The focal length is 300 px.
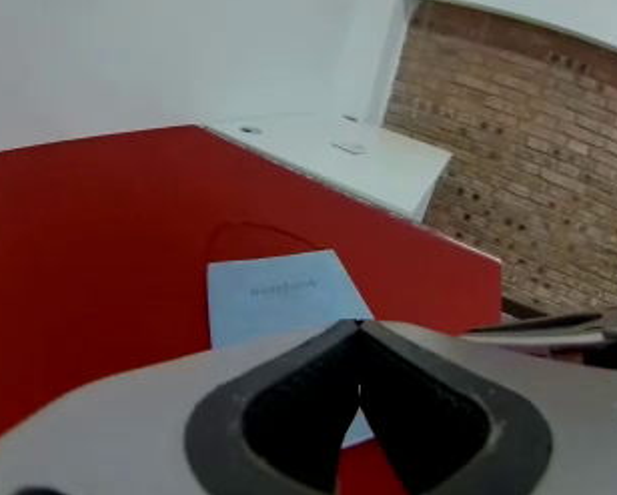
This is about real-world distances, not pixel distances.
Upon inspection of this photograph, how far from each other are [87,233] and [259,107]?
74.9 centimetres

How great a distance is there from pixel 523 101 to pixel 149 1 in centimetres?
150.5

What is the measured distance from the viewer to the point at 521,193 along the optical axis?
125.8 centimetres

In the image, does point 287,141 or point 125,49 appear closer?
point 125,49

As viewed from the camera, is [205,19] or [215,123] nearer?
[205,19]

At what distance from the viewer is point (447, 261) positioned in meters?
0.46

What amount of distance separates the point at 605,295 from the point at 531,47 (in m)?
1.38

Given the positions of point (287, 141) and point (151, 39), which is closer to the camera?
point (151, 39)

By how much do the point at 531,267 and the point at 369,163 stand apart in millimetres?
1230

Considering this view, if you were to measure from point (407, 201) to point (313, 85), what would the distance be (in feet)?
2.57

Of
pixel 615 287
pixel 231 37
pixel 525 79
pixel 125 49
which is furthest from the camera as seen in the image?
pixel 615 287

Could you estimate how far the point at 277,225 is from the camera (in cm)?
45.4

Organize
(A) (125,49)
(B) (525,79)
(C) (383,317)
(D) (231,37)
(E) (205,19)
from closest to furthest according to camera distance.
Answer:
(C) (383,317)
(A) (125,49)
(E) (205,19)
(D) (231,37)
(B) (525,79)

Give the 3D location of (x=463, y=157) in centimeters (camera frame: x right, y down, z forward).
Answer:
(78.4, -43.6, 134.6)

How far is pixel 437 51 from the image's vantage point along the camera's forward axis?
1.19 metres

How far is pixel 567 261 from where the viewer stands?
125.6 cm

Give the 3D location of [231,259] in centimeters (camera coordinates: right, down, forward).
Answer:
(-9.3, 1.6, 37.3)

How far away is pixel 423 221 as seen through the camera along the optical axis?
63.38 inches

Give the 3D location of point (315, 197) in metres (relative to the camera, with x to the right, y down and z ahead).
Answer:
(0.012, -0.092, 0.556)

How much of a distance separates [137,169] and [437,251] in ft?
1.75

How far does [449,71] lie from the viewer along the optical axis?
1.20 meters

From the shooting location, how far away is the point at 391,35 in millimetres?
1143

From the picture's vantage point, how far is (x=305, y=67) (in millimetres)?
1020
